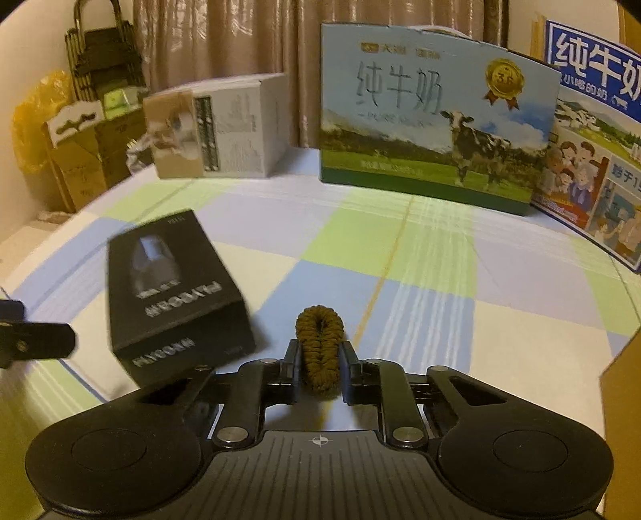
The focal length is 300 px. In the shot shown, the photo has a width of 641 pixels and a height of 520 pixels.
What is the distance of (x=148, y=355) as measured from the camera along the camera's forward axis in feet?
0.439

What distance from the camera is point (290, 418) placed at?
144mm

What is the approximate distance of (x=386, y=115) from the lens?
0.287 metres

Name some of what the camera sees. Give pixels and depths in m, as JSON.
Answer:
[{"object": "tablecloth", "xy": [421, 280], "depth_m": 0.226}]

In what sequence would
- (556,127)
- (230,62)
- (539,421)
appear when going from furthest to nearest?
(230,62), (556,127), (539,421)

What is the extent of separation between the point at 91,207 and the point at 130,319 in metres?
0.336

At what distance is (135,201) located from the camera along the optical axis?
34.1 centimetres

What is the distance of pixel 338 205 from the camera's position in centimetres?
31.6

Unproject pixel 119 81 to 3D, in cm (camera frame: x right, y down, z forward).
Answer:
(-113.8, -111.1, 113.3)

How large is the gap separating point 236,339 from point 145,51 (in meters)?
1.924

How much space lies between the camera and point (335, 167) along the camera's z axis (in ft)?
1.123

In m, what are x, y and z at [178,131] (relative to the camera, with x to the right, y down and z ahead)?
(-0.191, -0.197, 0.337)

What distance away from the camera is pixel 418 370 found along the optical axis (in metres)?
0.166

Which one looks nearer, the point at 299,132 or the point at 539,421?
the point at 539,421

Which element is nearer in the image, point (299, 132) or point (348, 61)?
point (348, 61)

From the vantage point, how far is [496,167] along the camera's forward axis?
288 millimetres

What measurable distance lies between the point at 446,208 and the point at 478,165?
0.217 ft
